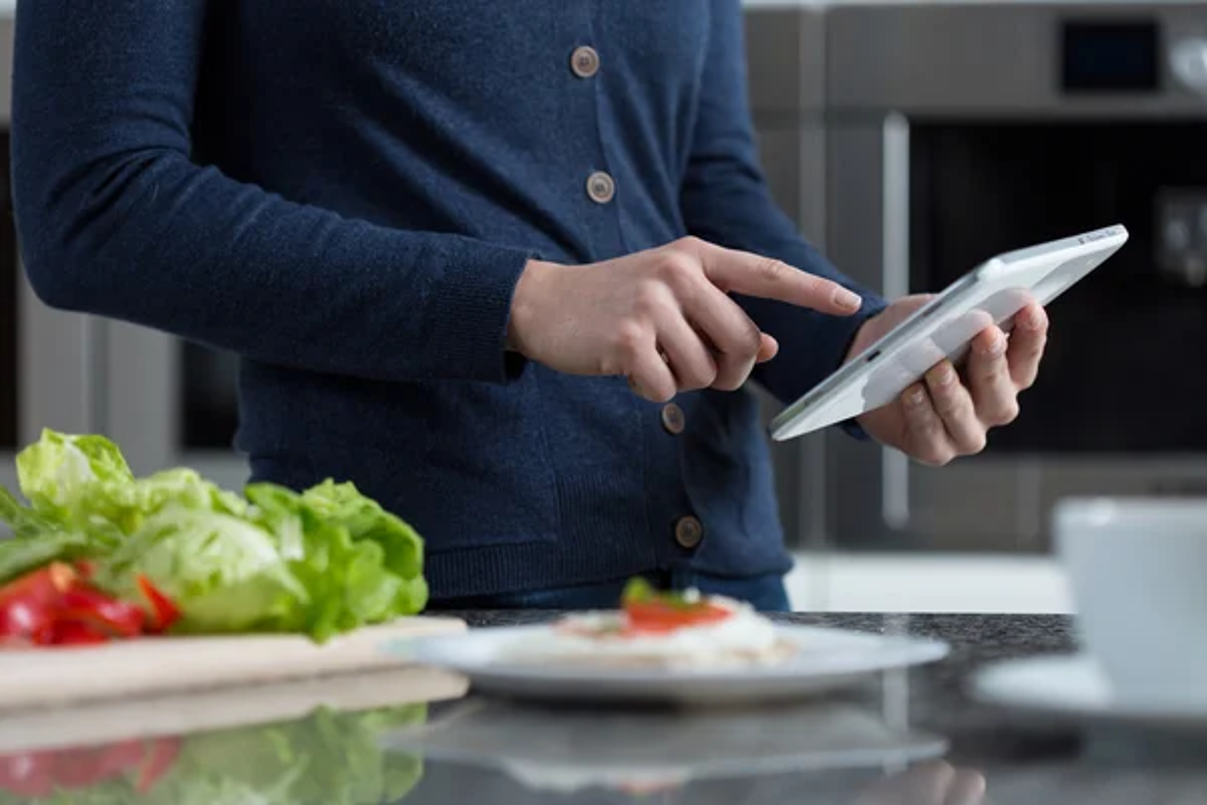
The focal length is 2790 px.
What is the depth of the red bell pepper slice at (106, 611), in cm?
132.6
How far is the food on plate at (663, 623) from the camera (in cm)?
119.3
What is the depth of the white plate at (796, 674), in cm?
118.2
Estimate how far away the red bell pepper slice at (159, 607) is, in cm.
133.6
